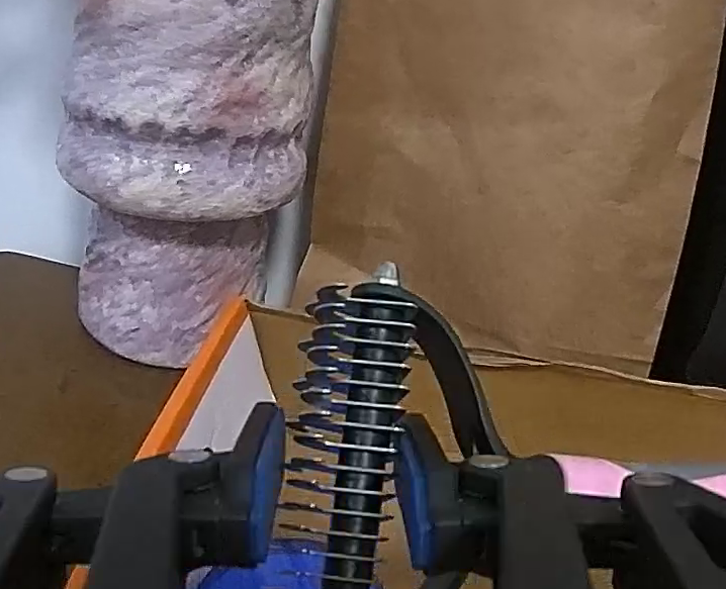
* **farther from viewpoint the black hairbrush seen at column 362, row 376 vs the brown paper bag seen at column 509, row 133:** the brown paper bag
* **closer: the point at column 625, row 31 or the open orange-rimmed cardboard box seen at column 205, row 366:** the open orange-rimmed cardboard box seen at column 205, row 366
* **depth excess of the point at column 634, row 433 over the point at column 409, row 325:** 20.4 centimeters
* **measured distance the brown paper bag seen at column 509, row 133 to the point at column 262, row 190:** 12.7 centimeters
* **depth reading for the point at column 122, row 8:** 30.5 centimeters
